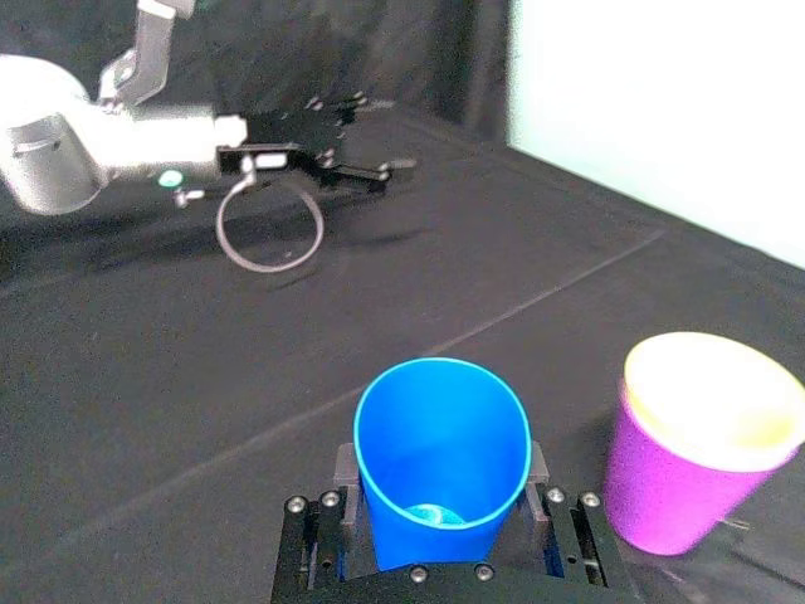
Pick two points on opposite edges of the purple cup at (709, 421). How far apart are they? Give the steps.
Actual size ≈ 9.8 cm
Edges: (689, 548), (723, 339)
Size in pixels = √((723 - 689)² + (548 - 339)²) = 212 px
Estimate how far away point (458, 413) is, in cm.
18.6
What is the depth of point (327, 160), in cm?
37.6
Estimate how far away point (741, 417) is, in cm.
19.7
